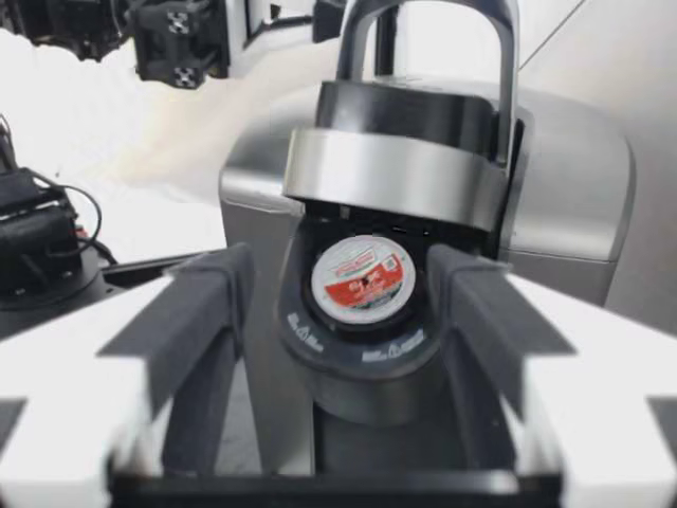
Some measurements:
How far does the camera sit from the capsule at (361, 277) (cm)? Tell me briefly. The depth of the capsule at (361, 277) is 30.4 cm.
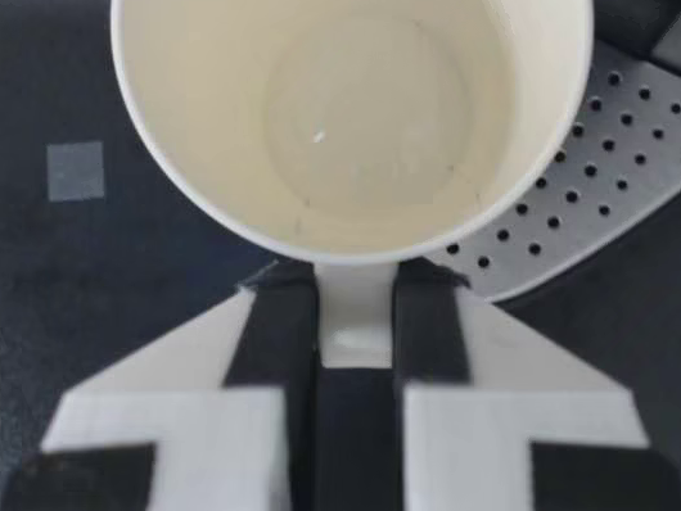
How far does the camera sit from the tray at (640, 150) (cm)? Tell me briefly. The depth of the tray at (640, 150) is 22.1 cm.
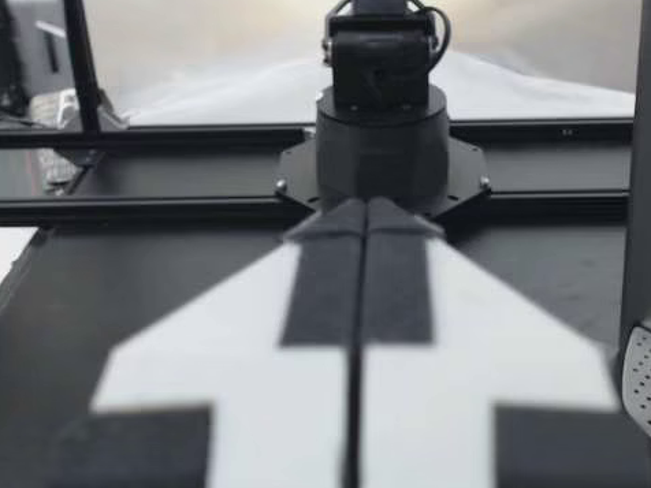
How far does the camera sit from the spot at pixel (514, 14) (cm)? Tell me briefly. The depth of the spot at pixel (514, 14) is 106.0 cm.
